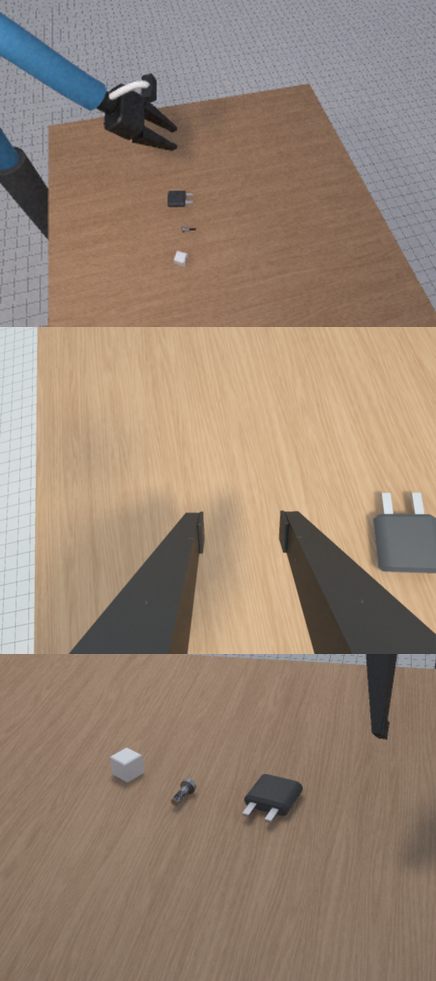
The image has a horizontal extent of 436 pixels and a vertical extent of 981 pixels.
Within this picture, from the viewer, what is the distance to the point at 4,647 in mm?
1171

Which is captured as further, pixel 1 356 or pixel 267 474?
pixel 1 356

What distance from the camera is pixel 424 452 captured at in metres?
0.261

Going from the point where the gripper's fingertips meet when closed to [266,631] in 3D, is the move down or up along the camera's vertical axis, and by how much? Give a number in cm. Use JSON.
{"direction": "down", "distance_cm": 8.9}

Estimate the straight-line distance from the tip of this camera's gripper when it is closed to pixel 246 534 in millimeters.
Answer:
94

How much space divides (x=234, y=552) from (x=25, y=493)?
1.397 metres

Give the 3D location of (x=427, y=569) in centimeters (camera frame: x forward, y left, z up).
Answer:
(22.2, -14.9, -5.6)

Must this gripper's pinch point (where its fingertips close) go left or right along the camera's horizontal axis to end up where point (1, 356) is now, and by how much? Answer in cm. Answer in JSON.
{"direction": "left", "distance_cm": 115.7}

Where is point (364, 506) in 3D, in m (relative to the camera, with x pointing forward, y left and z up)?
(0.256, -0.121, -0.013)

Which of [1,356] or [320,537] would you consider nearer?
[320,537]

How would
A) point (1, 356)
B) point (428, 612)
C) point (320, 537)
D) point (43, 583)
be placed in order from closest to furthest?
1. point (320, 537)
2. point (428, 612)
3. point (43, 583)
4. point (1, 356)

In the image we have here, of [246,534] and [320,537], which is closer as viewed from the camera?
[320,537]

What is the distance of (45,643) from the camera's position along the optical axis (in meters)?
0.264

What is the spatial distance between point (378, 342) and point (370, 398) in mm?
63

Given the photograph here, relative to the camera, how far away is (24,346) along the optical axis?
164.5cm

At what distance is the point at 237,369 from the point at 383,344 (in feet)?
0.461

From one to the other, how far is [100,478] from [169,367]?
138mm

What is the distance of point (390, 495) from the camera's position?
0.838ft

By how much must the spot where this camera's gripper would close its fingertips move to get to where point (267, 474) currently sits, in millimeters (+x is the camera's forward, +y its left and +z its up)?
(104, -31, 34)

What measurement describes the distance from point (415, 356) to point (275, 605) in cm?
25.9

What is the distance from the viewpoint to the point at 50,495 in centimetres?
30.8

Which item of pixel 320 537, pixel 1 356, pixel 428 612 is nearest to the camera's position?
pixel 320 537

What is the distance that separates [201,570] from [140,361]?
233mm

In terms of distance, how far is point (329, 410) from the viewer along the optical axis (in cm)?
28.7

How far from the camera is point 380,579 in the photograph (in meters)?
0.238

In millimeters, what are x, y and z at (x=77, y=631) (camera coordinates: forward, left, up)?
(263, 118, -119)

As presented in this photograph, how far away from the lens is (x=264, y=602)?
246 mm
